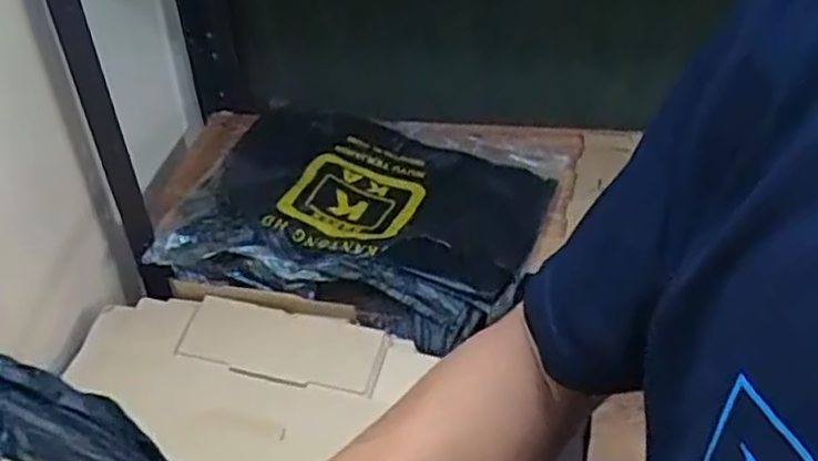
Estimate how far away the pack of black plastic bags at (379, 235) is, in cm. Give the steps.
Edges: (177, 170), (525, 278)
Physical size ≈ 44.0 cm
Size in pixels = √((525 − 177)² + (278 − 170)²) = 364 px
Focal length ≈ 740 px
Depth = focal length × physical size ÷ size in pixels = 740 × 44.0 ÷ 364 = 89.5 cm
